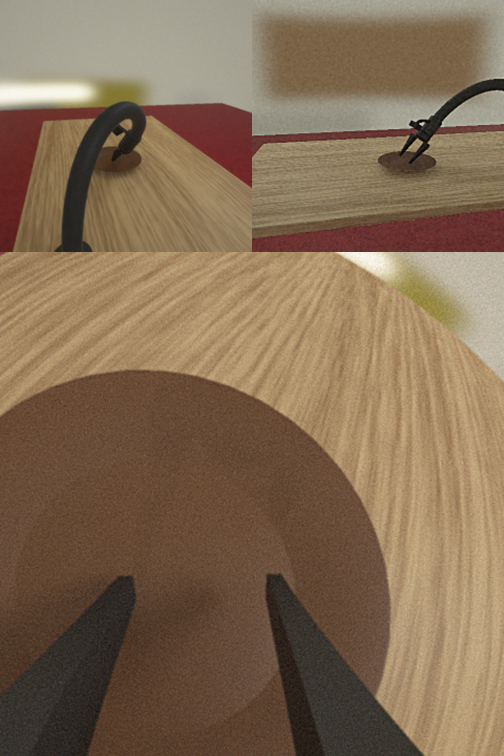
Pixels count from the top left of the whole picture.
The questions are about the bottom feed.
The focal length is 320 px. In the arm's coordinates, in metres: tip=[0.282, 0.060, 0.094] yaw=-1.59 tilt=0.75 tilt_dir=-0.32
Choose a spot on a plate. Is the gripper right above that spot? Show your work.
Plate: pixel (192, 555)
Going straight down, the gripper lands at: (193, 591)
Gap right in the picture ~ 0.000 m
Gap up in the picture ~ 0.017 m
Picture right, in the arm's axes = (cos(yaw), sin(yaw)) = (cos(-1.59), sin(-1.59)) = (-0.019, -1.000)
Picture up, in the arm's axes = (-sin(yaw), cos(yaw)) = (1.000, -0.019)
Move = gap right * picture right + gap up * picture up = 0.000 * (-0.019, -1.000) + 0.017 * (1.000, -0.019) = (0.017, 0.000) m
Goal = tip + move = (0.282, 0.060) + (0.017, 0.000) = (0.299, 0.060) m
Distance to move = sqrt(0.017**2 + 0.000**2) = 0.017 m
Lined up (within 0.02 m)? 0.017 < 0.02, so yes
